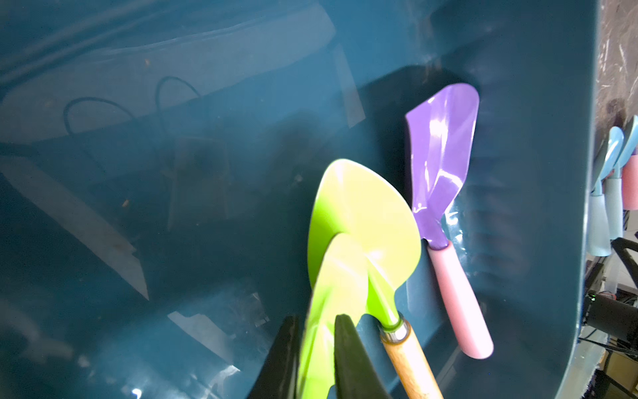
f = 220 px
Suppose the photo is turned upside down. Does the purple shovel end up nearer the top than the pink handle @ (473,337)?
No
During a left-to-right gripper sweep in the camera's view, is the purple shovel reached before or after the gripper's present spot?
After
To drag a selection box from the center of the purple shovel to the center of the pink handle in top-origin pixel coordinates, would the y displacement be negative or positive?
Positive
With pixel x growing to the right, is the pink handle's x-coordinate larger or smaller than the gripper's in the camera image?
Larger
